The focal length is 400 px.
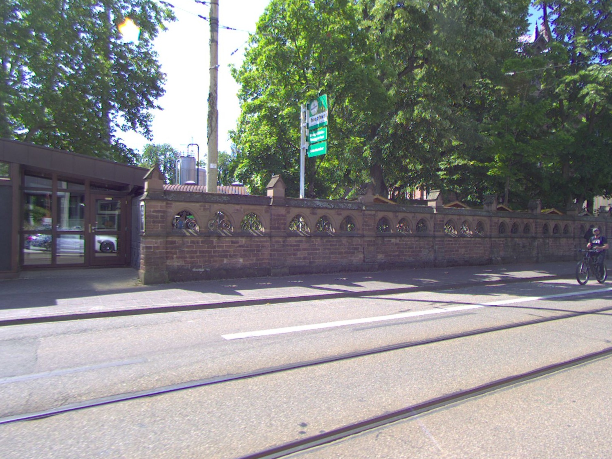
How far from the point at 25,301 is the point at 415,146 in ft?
59.1

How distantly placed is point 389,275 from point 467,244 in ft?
19.3

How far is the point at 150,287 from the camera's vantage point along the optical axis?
29.7ft

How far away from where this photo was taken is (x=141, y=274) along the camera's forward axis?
9622mm

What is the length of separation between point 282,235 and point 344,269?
2.56 m

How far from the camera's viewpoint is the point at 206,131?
11381mm

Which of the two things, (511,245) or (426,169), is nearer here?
(511,245)

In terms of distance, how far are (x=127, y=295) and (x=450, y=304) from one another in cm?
663

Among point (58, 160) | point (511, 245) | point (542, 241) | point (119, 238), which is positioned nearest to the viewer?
point (58, 160)

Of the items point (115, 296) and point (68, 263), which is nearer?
point (115, 296)

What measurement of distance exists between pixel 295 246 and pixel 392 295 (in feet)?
11.9

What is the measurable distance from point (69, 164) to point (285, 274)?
6348 millimetres

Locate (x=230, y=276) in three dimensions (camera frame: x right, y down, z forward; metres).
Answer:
(-2.08, 1.23, 10.99)

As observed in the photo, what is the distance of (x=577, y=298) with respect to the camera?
9386 mm

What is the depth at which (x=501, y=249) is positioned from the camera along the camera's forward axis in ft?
59.3

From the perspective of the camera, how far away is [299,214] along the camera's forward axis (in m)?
12.5

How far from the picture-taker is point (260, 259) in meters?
11.5

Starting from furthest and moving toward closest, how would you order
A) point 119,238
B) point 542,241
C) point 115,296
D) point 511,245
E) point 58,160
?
point 542,241, point 511,245, point 119,238, point 58,160, point 115,296

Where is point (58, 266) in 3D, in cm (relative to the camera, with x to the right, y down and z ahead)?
(-691, 99, 1096)

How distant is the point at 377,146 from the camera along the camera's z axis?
19403mm

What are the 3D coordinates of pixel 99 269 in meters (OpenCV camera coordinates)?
(-5.76, 1.07, 11.00)

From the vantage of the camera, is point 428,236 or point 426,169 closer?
point 428,236

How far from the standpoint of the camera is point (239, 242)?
1120 centimetres
